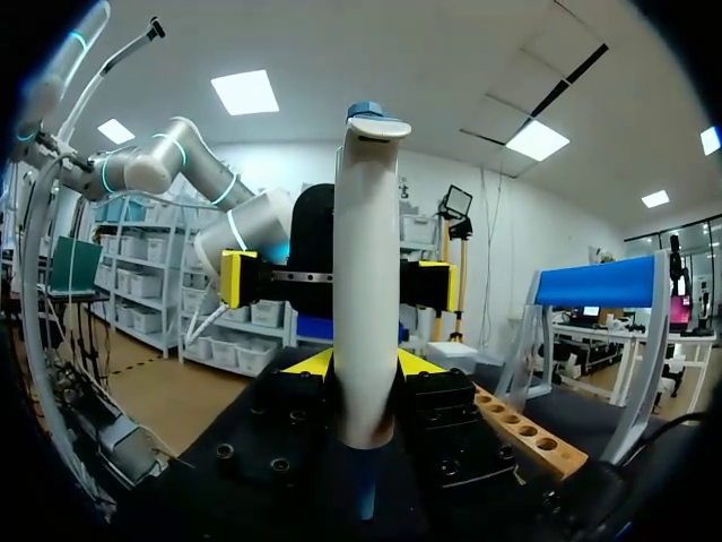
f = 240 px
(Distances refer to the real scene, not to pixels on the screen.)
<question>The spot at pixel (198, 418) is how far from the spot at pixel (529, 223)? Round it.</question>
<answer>About 4.0 m.</answer>
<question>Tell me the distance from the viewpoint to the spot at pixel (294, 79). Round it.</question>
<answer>About 1.5 m.</answer>
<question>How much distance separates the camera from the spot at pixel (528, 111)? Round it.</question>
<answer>About 1.4 m.</answer>
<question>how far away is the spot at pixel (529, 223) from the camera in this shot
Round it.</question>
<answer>About 2.6 m.</answer>
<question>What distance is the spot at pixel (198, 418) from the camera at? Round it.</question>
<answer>About 1.1 m.</answer>
